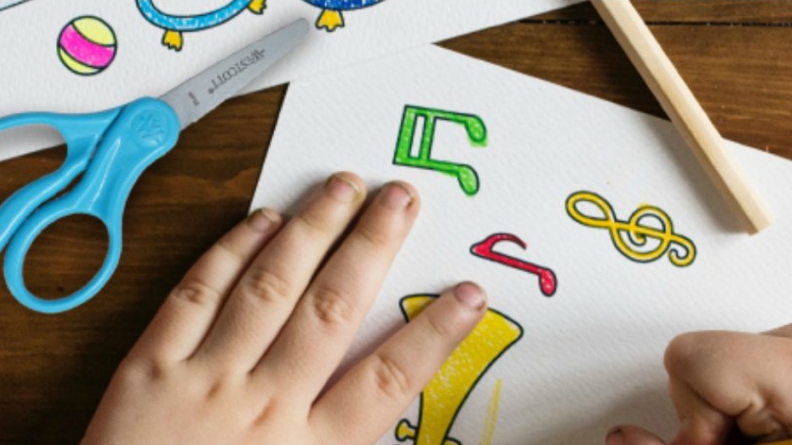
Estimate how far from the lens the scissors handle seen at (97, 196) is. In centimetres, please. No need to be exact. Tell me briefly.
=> 41 cm, roughly.
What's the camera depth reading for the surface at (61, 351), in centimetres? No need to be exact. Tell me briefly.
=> Estimated at 42 cm.
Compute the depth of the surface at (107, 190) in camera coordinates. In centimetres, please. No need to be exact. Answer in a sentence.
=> The depth is 41 cm.
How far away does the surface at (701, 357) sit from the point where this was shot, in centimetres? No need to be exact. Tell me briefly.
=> Somewhere near 39 cm.
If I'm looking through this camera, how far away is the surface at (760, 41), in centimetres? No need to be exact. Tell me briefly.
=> Roughly 41 cm from the viewpoint.
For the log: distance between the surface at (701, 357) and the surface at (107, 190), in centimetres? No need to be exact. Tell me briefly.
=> ~17 cm
